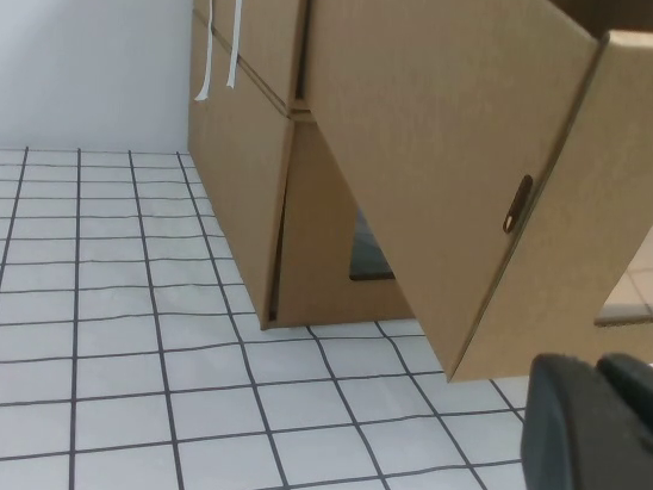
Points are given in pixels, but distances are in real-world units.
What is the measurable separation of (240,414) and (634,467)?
0.31m

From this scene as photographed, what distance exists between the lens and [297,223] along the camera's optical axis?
0.42 metres

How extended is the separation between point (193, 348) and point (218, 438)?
0.249 feet

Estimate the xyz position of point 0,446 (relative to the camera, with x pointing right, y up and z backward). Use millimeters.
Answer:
(-151, -93, -332)

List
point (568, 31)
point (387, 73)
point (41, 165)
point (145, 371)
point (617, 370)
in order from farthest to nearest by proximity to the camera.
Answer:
1. point (41, 165)
2. point (145, 371)
3. point (387, 73)
4. point (568, 31)
5. point (617, 370)

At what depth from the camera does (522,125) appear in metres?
0.21

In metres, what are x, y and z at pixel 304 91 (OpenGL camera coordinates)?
(-0.012, 0.081, -0.382)

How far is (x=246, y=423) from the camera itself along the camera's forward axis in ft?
1.21

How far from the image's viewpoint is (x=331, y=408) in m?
0.39

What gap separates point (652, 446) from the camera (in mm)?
88

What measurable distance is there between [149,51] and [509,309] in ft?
1.64

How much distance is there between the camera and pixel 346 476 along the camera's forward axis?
0.34m

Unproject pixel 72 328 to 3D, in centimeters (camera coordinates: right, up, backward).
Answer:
(-15.0, -4.9, -42.3)

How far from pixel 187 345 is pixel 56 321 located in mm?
80

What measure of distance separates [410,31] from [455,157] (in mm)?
55

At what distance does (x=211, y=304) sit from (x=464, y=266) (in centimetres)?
25.5

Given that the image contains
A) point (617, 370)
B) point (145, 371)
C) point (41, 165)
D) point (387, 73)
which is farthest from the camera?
point (41, 165)

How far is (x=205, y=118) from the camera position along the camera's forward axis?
23.62 inches

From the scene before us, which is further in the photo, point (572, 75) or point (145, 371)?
point (145, 371)

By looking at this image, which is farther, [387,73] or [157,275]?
[157,275]

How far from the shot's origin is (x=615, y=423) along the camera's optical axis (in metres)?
0.09

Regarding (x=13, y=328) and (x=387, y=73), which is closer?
(x=387, y=73)

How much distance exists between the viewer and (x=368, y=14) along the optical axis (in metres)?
0.30
